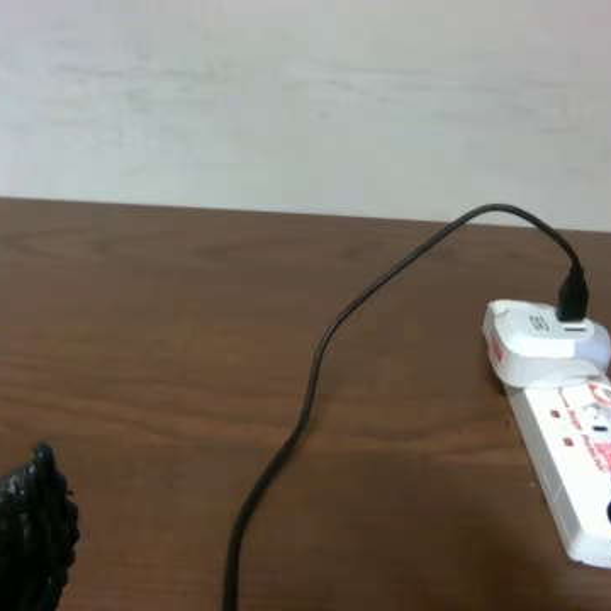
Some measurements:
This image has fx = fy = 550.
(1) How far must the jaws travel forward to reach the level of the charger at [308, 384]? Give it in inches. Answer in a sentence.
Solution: The axial distance from the jaws to the charger at [308, 384] is 9.3 inches.
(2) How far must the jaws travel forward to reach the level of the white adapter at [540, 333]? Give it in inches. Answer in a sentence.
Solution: The axial distance from the jaws to the white adapter at [540, 333] is 9.0 inches.
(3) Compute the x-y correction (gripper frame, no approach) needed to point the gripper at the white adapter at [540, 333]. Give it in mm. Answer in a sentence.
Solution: The in-plane displacement from the gripper axis to the white adapter at [540, 333] amounts to 127 millimeters right and 86 millimeters down.
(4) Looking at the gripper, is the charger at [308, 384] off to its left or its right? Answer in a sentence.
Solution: The lateral correction needed for the charger at [308, 384] is to the left.
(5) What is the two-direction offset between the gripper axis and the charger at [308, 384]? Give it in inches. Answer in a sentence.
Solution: The in-plane displacement from the gripper axis to the charger at [308, 384] amounts to 0.7 inches left and 5.1 inches down.
